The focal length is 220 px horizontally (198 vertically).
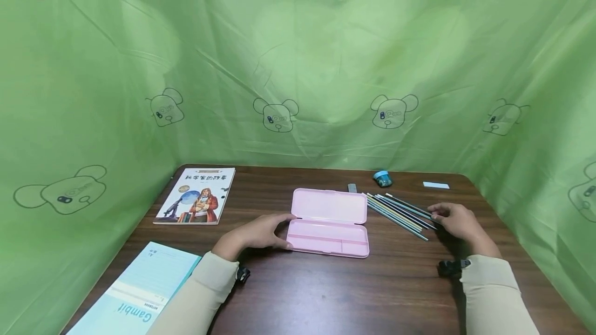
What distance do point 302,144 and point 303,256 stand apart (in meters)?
0.349

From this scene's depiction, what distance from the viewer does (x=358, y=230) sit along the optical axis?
1.814 feet

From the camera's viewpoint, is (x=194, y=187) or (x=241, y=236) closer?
(x=241, y=236)

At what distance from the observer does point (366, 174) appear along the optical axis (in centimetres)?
75.3

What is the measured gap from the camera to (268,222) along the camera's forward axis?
0.478 meters

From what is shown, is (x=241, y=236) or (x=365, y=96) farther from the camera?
(x=365, y=96)

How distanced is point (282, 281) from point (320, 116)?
0.458 metres

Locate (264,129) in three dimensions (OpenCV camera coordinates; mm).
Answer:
(-104, -123, 637)

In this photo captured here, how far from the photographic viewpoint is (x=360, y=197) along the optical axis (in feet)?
1.936

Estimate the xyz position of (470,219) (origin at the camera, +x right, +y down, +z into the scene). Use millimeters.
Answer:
(389, 134, 494)

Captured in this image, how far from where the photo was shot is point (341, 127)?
623mm

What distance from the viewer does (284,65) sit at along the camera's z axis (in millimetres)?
504

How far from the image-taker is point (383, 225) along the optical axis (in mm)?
587

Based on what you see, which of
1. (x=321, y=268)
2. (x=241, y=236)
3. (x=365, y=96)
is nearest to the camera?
(x=241, y=236)

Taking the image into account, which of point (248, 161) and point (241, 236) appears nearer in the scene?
point (241, 236)

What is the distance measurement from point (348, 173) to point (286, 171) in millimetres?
217

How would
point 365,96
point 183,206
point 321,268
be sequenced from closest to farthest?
point 321,268 < point 365,96 < point 183,206

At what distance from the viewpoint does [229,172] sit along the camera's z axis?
28.54 inches

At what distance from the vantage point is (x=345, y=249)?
1.708ft

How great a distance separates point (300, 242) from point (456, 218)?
1.233 ft

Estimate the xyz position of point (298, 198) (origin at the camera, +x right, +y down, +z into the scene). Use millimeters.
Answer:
(-4, 98, 599)

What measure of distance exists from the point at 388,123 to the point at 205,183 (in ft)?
1.929

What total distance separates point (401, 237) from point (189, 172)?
2.221 feet
